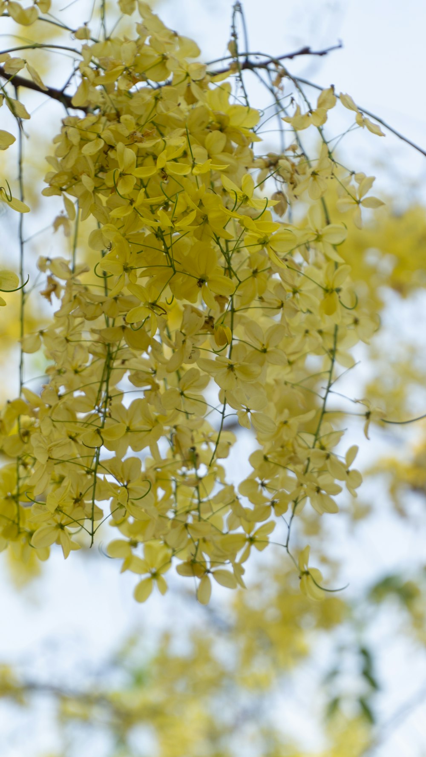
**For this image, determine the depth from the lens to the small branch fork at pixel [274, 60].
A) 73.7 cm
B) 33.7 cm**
A

